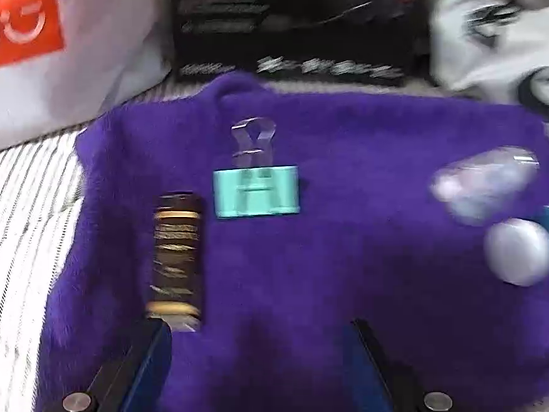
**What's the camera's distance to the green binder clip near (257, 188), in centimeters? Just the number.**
21.0

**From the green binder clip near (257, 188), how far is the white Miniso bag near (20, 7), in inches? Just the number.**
6.8

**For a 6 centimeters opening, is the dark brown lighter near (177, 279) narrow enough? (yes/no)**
yes

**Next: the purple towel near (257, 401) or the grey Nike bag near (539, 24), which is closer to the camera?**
purple towel

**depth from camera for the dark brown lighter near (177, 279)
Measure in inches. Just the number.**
7.1

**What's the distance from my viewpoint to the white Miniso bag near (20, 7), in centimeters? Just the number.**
15.6

